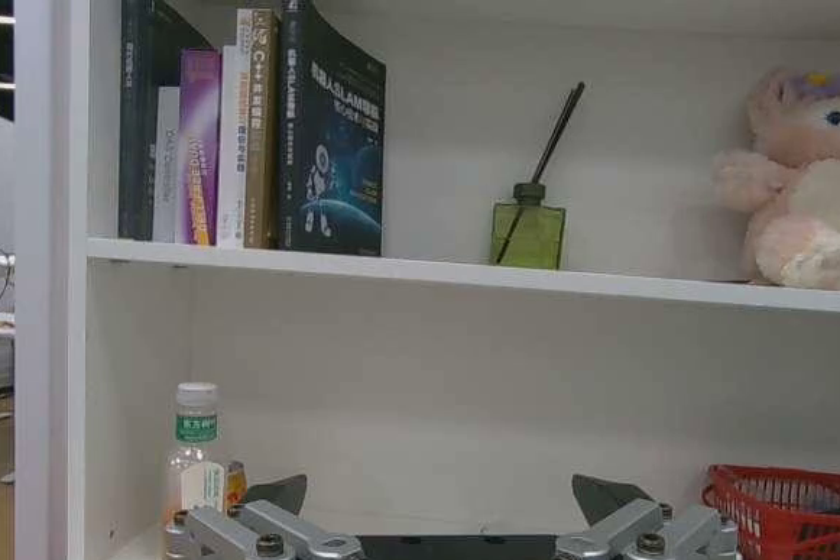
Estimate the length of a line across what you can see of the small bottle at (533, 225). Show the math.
True span ≈ 8.5 cm
Edges: (494, 222), (563, 228)
Apparent span = √((563 - 494)² + (228 - 222)²) = 69 px
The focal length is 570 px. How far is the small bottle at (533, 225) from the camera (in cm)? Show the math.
Distance = focal length × true span / apparent span = 570 × 8.5 / 69 = 70.2 cm
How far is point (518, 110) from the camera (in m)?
0.727
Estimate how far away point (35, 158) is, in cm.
77.2
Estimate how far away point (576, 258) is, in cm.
74.5
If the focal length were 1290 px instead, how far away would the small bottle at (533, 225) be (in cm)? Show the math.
Distance = focal length × true span / apparent span = 1290 × 8.5 / 69 = 158.9 cm
